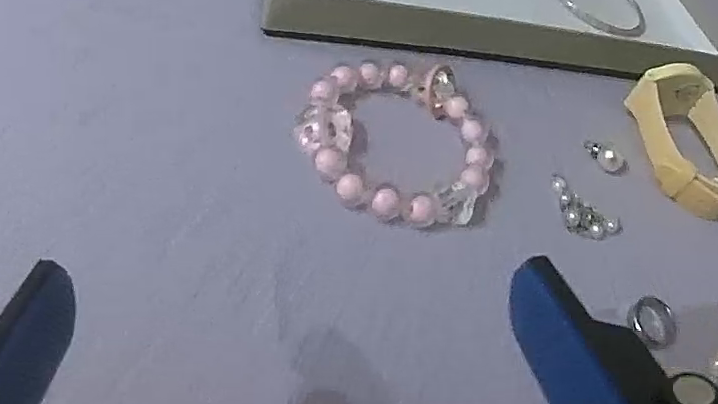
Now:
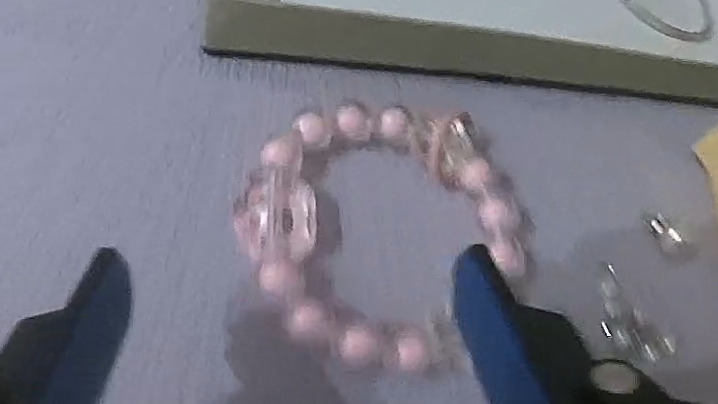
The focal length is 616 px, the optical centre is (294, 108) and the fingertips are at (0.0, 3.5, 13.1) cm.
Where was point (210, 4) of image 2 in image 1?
out of view
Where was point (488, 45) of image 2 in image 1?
[466, 25]
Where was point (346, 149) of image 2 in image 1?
[366, 92]
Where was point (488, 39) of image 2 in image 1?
[466, 20]
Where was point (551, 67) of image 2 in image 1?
[514, 45]
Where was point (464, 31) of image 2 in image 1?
[448, 14]
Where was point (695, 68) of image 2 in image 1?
[628, 45]
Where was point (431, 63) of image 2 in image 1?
[424, 42]
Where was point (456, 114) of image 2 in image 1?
[441, 67]
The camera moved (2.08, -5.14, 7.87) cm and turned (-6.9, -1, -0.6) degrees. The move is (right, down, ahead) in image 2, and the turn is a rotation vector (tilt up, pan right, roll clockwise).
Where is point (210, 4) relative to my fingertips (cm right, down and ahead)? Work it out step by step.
Match in image 1: out of view, so can't triangulate
Depth ≈ 18.0 cm
Right of the camera = (x − centre x) × depth ÷ focal length = (210 − 294) × 18.0 ÷ 616 = -2.5 cm
Down from the camera = (y − centre y) × depth ÷ focal length = (4 − 108) × 18.0 ÷ 616 = -3.0 cm
From the fingertips = (right, down, depth) − fingertips = (-2.5, -3.0, 18.0) − (0.0, 3.5, 13.1) = (-2.5, -6.5, 4.9) cm
Is that point where the fingertips would close? no
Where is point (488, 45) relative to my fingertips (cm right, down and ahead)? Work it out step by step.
Match in image 1: (466, 25)
Lens distortion: small
Without the rotation = (466, 25) rotated by (6.9, 1, 0.6) degrees = (483, -51)
Shift in y = -51 − 45 = -96 px
Pixels from centre = -51 − 108 = -159 px
Depth = (focal length × move down − pixels from centre × move ahead) ÷ shift = (616 × (-5.14) − (-159) × 7.87) ÷ (-96) = (-3166.24 − (-1251.33)) ÷ (-96) = -1914.91 ÷ (-96) = 19.9 cm
Right of the camera ≈ 6.5 cm
Down from the camera ≈ -2.1 cm
From the fingertips = (right, down, depth) − fingertips = (6.5, -2.1, 19.9) − (0.0, 3.5, 13.1) = (6.5, -5.6, 6.8) cm
Is that point where the fingertips would close? no
